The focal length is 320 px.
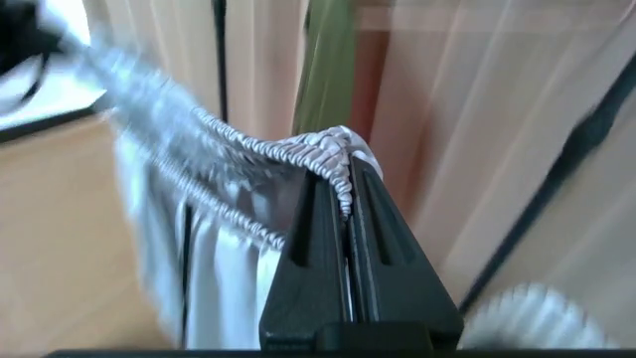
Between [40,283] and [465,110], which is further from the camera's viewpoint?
[40,283]

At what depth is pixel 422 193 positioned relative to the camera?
31.27 inches

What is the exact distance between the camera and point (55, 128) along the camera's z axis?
4.842 feet

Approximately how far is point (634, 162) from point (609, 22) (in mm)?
239

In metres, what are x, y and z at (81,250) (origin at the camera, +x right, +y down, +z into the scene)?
(-0.774, 0.236, 1.060)

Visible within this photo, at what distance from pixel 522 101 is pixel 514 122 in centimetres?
4.2

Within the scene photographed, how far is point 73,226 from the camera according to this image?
1115 mm

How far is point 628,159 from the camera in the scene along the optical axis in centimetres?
53.2

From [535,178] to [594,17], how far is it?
29.2cm

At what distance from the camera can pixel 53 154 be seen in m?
1.356

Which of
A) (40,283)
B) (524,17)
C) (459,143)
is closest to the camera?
(524,17)

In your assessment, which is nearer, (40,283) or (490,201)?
(490,201)

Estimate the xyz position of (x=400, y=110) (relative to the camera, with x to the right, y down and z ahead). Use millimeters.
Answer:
(186, -148, 698)

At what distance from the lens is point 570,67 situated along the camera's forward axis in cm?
50.0

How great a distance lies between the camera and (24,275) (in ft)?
3.255

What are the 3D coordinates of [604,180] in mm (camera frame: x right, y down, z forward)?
(518, 3, 568)

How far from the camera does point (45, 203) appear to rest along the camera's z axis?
117.5 cm

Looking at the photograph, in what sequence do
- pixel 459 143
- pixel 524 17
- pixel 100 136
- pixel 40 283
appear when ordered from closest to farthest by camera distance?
pixel 524 17
pixel 459 143
pixel 40 283
pixel 100 136

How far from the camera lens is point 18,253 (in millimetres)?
1043

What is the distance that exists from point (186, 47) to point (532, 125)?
2.947ft

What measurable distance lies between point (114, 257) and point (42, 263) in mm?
221

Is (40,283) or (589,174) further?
(40,283)

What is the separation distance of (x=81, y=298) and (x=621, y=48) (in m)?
1.359
